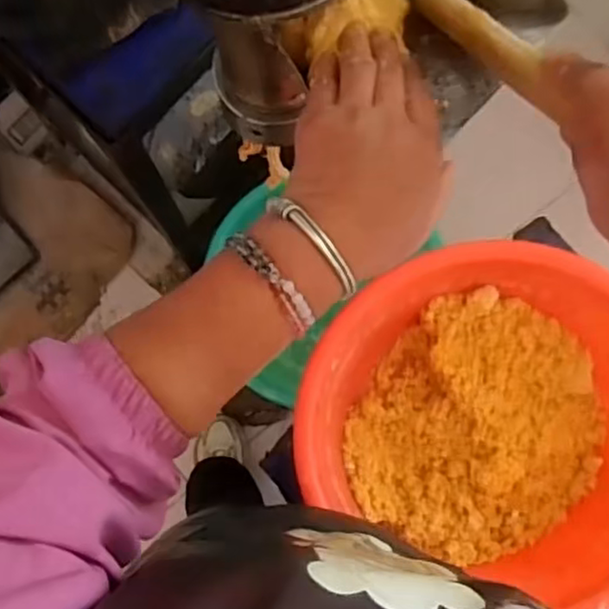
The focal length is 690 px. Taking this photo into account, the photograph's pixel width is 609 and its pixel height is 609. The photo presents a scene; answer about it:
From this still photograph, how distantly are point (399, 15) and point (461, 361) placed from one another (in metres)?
0.51

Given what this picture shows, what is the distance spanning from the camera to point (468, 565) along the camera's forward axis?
33.47 inches

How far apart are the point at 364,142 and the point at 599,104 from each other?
108 millimetres

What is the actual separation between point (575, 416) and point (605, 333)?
0.380 feet

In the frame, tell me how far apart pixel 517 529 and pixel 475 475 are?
3.67 inches

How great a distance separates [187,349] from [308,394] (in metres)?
0.45

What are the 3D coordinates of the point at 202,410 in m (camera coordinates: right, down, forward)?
(-0.054, 0.056, 0.353)

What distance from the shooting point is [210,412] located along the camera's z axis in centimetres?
35.6

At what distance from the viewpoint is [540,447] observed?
859mm

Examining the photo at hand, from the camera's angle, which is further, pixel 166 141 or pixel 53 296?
pixel 53 296

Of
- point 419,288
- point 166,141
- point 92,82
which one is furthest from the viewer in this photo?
point 166,141

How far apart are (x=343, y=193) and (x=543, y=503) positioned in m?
0.66

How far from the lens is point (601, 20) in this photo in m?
1.41

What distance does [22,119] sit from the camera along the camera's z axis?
140.7 cm

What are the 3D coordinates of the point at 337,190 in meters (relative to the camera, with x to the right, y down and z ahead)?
(0.016, -0.058, 0.369)

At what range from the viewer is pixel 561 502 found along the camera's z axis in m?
0.88

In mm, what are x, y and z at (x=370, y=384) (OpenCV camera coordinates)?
(86, 109, 924)

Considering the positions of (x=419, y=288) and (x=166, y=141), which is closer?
(x=419, y=288)

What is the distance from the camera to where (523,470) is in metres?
0.86

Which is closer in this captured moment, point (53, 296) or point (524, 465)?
point (524, 465)

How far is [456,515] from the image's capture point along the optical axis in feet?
2.82

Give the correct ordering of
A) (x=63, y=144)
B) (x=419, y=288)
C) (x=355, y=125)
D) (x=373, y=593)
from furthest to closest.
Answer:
(x=63, y=144), (x=419, y=288), (x=355, y=125), (x=373, y=593)

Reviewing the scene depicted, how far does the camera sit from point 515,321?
2.841 ft
